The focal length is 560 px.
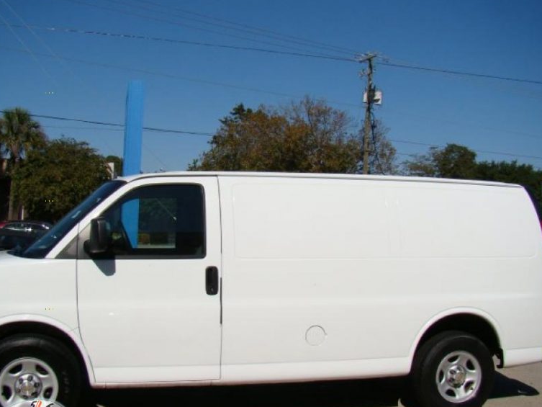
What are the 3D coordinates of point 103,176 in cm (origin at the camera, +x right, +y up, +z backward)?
(-1093, 174, -3595)

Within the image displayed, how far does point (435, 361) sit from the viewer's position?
509 centimetres

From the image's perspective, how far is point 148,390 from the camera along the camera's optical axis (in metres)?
5.73

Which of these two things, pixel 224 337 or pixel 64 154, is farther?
pixel 64 154

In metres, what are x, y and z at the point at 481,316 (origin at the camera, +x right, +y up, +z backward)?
(1.94, -1.04, -5.23)

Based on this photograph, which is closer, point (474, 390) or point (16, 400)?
point (16, 400)

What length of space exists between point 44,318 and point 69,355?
1.15ft

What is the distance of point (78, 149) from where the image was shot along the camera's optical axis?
35920 mm

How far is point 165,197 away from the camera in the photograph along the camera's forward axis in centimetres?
484

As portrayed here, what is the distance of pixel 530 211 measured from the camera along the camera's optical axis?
563 cm

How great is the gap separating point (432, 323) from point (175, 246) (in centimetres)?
241

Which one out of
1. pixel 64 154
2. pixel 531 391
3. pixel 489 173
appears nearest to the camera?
pixel 531 391

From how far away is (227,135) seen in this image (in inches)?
1344

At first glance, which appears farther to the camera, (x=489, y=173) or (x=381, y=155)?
(x=489, y=173)

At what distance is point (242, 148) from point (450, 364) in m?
29.0

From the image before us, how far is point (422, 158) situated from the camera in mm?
47563

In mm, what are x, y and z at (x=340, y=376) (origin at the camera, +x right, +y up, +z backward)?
(597, -1498, -4860)

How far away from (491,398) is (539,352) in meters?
0.81

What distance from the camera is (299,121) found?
34.2 meters

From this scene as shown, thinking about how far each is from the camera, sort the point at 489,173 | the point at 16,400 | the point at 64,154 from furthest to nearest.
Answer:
the point at 489,173, the point at 64,154, the point at 16,400

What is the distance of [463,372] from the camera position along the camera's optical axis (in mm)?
5220

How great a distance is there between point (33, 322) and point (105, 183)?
1.42 meters

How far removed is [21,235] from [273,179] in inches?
317
